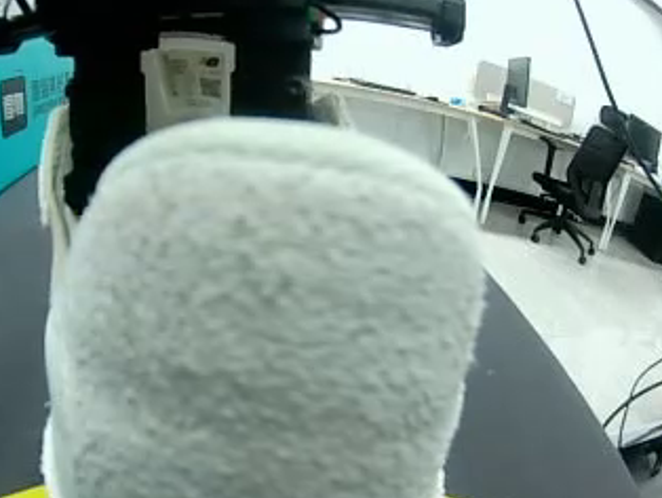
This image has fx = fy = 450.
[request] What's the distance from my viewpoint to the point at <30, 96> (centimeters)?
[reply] about 36.6 cm
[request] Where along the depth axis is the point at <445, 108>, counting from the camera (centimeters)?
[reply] about 265.7 cm
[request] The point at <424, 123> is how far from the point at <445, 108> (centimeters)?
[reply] about 57.5 cm
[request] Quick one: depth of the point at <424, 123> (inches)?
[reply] about 127.1 in
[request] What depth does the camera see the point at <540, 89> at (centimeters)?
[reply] about 316.8 cm
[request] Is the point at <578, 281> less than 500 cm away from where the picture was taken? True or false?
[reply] true
